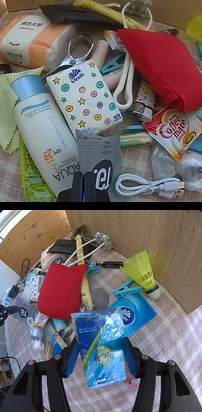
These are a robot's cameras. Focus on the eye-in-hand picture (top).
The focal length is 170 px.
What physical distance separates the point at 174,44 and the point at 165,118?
99 mm

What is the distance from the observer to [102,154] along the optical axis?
128 millimetres

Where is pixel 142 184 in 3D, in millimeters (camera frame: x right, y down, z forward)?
(45, 84, 150)

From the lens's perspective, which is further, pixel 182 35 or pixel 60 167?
pixel 182 35

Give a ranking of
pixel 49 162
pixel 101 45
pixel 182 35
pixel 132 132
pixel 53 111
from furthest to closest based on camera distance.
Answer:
pixel 182 35
pixel 101 45
pixel 132 132
pixel 53 111
pixel 49 162

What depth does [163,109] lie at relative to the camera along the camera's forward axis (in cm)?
18.1

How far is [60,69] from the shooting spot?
0.645ft

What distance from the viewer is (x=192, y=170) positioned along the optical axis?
135mm

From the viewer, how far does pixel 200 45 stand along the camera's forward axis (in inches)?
10.26

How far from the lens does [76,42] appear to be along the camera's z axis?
0.228 m

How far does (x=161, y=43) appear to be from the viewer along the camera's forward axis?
0.601 feet

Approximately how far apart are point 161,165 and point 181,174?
24 mm

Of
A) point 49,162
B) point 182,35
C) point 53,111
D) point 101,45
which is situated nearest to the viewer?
point 49,162

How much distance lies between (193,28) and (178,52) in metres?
0.141

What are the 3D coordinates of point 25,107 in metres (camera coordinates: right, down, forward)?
(-0.071, 0.004, 0.144)

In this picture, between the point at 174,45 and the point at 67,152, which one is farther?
the point at 174,45

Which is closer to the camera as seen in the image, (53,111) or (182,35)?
(53,111)

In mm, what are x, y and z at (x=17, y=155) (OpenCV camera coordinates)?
(-95, 59, 162)

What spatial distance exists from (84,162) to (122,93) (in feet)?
0.318

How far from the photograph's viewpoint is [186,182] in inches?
5.49

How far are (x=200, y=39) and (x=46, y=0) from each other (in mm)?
317

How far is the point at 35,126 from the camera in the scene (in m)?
0.139

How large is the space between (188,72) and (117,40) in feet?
0.349
